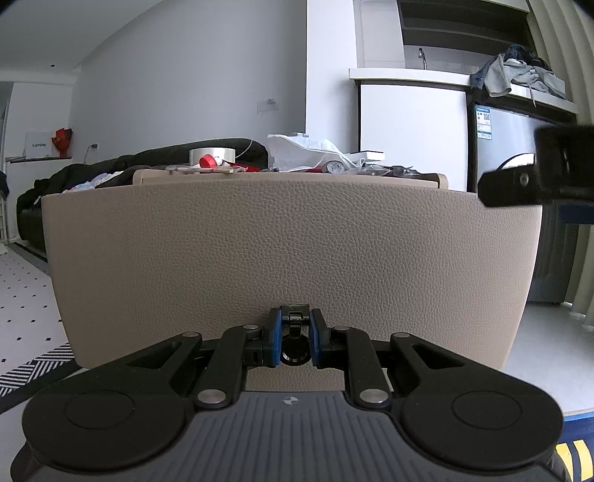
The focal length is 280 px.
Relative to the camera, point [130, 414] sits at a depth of 5 centimetres.
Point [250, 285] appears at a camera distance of 15 centimetres.
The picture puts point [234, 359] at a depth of 8 centimetres.
